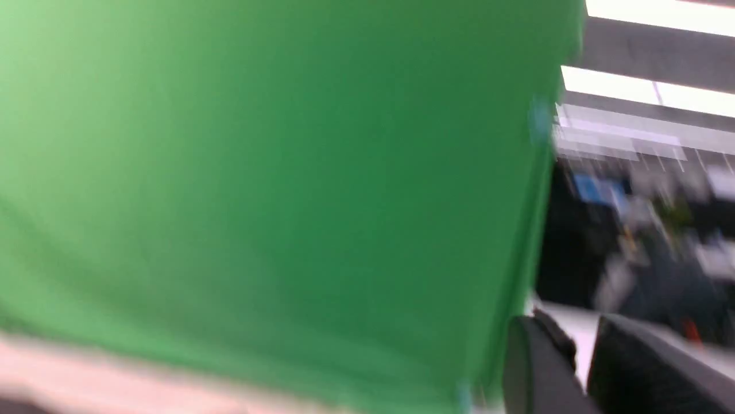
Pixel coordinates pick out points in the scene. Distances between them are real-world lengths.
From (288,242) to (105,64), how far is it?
0.342 meters

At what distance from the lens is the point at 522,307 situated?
2.365ft

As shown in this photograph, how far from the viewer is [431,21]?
66.3cm

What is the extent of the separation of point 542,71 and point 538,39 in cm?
3.9

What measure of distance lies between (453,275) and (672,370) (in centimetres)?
64.7

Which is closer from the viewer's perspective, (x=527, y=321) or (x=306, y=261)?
(x=527, y=321)

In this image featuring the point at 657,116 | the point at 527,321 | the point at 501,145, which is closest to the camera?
the point at 527,321

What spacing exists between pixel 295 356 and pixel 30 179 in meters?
0.447

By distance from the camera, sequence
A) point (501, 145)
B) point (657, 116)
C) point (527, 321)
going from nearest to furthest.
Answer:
point (527, 321)
point (501, 145)
point (657, 116)

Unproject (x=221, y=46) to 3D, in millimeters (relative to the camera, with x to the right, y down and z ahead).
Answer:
(-206, -224, 689)

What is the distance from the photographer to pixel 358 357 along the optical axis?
2.461 ft

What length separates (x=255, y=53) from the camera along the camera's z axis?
0.686 metres

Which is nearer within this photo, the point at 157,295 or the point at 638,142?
the point at 157,295

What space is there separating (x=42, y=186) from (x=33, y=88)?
13.5 cm

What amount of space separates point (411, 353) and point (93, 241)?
1.574 feet

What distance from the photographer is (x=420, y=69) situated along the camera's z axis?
0.672 meters

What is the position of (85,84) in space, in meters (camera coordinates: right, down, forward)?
(-0.397, -0.179, 0.711)

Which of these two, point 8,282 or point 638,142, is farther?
point 638,142

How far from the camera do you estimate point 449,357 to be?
2.462ft

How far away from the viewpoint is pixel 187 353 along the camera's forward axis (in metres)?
0.753

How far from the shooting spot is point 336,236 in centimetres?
72.3

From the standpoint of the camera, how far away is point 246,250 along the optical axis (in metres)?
0.733

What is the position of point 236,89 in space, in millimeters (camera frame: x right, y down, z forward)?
(-188, -168, 695)
